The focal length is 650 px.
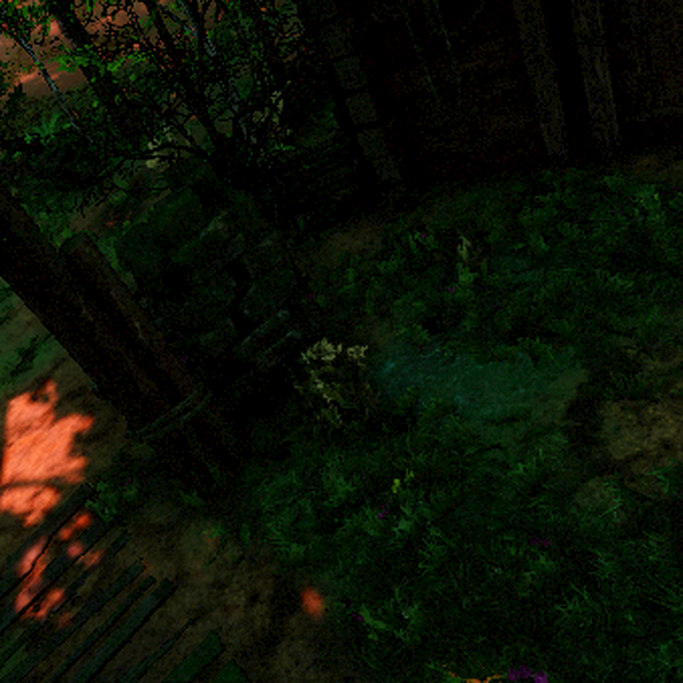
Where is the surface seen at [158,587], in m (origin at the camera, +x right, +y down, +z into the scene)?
(-1.43, 1.91, 4.74)

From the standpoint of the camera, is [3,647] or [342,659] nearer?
[342,659]

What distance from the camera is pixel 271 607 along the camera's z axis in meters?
4.28

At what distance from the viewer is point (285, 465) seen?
17.1 ft

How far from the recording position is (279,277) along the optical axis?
18.0 ft

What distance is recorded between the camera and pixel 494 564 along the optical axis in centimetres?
377

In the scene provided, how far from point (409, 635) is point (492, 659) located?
52cm

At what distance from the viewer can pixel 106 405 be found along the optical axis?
7167 millimetres

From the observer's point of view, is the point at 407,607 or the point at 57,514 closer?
the point at 407,607

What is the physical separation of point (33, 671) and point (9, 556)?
150 cm

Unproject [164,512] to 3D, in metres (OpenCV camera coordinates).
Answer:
(-1.57, 1.51, 5.45)

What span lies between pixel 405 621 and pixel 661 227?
369 centimetres

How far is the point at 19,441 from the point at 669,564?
6.78 meters

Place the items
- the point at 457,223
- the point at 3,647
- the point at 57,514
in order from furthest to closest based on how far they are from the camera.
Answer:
1. the point at 457,223
2. the point at 57,514
3. the point at 3,647

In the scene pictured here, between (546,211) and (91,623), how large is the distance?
5387 mm

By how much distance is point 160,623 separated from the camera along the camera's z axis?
4.53 metres

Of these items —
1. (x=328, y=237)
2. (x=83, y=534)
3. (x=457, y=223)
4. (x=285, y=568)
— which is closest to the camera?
(x=285, y=568)

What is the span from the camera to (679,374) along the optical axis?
436cm

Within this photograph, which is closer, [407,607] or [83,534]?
[407,607]

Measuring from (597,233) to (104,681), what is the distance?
5283 millimetres

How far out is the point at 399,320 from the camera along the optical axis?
6127 millimetres

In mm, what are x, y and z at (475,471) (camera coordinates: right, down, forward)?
(830, 841, 4209)

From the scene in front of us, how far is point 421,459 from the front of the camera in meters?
4.40
